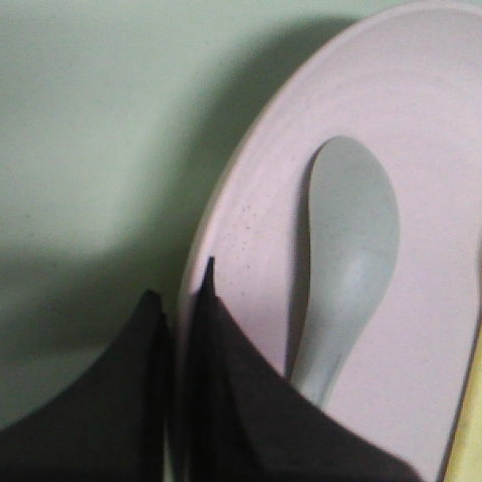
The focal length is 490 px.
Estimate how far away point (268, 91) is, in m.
0.17
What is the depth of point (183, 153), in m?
0.15
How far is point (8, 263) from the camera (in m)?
0.12
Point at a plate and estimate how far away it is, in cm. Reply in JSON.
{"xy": [410, 82], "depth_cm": 18.5}
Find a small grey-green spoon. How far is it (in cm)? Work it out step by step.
Location: (353, 220)
Opposite edges: (339, 369), (360, 144)
Size in pixels = √((360 − 339)² + (369 − 144)²) = 226 px
Actual size ≈ 7.7 cm
Depth = focal length × actual size ÷ size in pixels = 490 × 7.7 ÷ 226 = 16.7 cm
